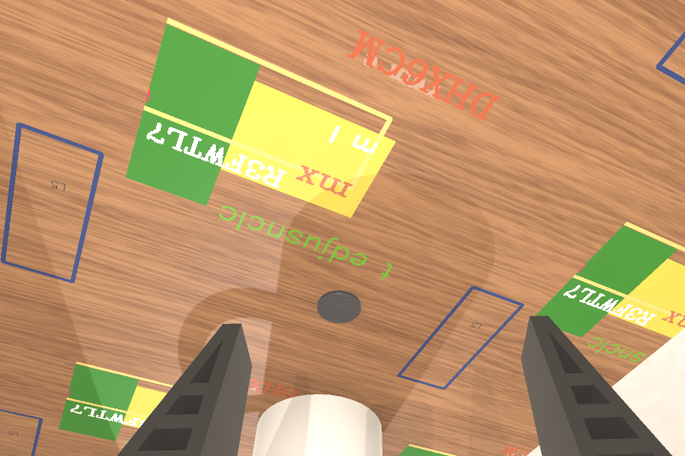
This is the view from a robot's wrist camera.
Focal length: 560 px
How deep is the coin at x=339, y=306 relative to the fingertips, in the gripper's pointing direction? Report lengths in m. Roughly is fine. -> Around 0.07 m to go.
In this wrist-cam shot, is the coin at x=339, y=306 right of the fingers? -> no
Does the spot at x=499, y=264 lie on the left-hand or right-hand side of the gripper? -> Right!
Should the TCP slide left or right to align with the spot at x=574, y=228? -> My answer: right.
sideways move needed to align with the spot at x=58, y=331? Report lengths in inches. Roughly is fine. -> I'd say 6 in left.
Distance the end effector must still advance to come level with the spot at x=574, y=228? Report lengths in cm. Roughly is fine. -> 7 cm ahead.
